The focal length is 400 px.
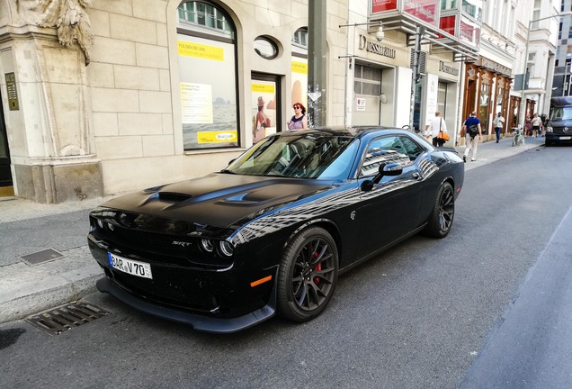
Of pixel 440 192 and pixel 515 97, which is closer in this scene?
pixel 440 192

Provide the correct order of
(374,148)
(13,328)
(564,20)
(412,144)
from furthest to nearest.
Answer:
(564,20) → (412,144) → (374,148) → (13,328)

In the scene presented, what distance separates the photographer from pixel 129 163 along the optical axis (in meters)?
7.96

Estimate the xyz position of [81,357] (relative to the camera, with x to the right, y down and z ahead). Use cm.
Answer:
(-144, 114, 282)

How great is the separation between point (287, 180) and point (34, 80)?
5.36m

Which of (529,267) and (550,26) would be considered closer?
(529,267)

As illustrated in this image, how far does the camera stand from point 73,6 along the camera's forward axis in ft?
21.5

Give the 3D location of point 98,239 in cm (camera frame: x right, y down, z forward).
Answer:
(-156, 38, 335)

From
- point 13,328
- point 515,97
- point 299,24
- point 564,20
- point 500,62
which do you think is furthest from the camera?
point 564,20

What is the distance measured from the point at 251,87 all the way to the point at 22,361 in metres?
8.79

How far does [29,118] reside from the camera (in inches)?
265

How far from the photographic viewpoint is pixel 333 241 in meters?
3.39

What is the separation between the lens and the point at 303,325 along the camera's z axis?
3.18 m

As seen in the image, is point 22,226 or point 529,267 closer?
point 529,267

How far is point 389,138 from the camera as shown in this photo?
465 centimetres

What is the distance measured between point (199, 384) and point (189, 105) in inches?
302

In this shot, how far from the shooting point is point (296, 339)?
9.78 feet

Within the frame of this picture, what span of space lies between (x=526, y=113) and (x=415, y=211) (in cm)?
4246

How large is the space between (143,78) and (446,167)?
5.96 m

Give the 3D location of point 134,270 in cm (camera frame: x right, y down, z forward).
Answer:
(-111, 56, 296)

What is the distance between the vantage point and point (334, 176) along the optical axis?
3730 millimetres

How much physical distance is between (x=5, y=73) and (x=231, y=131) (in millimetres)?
4871

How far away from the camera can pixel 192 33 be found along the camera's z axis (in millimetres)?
9211
